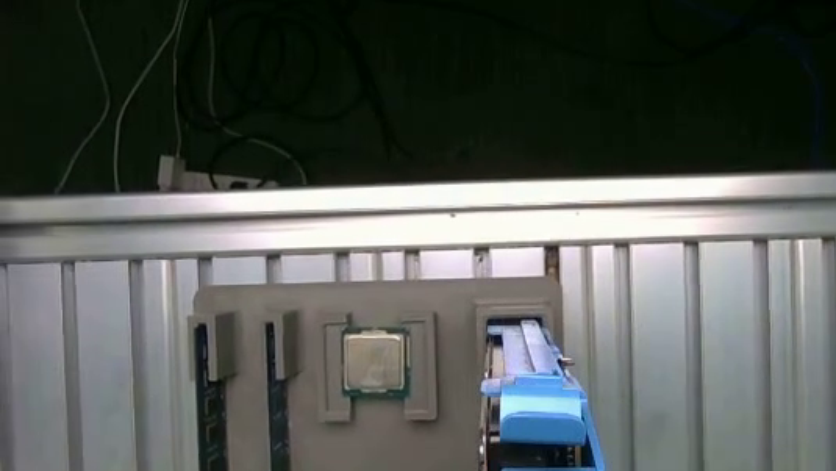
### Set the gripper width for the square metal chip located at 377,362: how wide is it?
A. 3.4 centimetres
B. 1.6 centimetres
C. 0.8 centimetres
A

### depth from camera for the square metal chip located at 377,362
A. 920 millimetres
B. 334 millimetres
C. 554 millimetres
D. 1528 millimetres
B

